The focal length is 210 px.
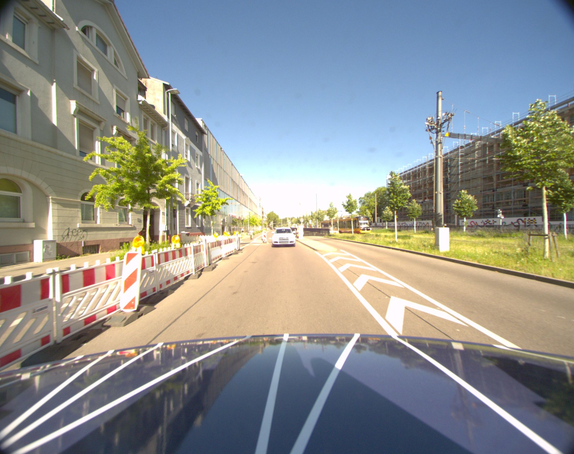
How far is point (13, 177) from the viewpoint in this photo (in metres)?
8.29

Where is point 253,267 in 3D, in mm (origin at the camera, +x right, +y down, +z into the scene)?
(-1483, 1760, 9112)

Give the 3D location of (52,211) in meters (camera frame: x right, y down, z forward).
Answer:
(-10.92, -0.72, 9.71)

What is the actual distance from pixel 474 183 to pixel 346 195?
1623 inches

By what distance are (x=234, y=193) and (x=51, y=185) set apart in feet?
142

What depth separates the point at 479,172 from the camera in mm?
47584

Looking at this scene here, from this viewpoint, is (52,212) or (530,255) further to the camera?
(52,212)

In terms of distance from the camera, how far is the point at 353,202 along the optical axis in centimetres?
2706

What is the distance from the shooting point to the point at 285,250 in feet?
49.3

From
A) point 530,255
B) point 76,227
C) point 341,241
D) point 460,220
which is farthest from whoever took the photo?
point 460,220

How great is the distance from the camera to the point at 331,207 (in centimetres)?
3786

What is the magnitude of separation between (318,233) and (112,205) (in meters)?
36.1

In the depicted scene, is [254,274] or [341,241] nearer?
[254,274]

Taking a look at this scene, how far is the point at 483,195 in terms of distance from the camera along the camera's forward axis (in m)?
46.3

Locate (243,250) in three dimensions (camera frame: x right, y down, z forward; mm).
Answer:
(-3311, 1822, 16019)

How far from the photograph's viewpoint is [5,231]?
8.12 meters

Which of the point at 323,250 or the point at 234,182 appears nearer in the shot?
the point at 323,250

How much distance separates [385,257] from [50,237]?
15.9 meters

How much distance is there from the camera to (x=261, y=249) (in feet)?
55.4

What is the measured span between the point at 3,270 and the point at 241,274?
921 cm

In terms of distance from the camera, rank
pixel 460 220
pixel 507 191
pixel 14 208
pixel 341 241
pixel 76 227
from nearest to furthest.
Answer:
pixel 14 208 < pixel 76 227 < pixel 341 241 < pixel 507 191 < pixel 460 220

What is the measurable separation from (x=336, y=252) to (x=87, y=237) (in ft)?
46.5

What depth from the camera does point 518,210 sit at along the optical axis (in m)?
39.2
